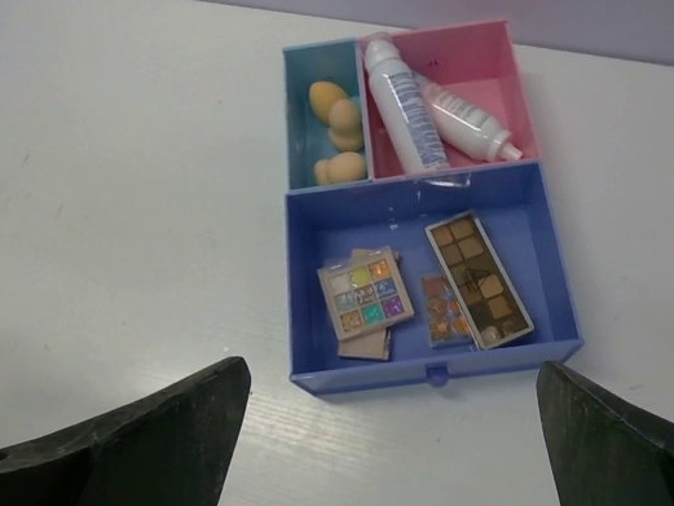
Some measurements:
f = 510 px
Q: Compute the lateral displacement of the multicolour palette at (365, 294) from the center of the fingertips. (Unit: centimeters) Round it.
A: left by 4 cm
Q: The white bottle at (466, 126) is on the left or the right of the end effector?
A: right
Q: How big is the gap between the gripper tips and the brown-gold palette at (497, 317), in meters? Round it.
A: around 0.30 m
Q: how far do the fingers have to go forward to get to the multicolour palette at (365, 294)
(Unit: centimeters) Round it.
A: around 22 cm
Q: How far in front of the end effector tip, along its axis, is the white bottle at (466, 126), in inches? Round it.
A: around 14 in
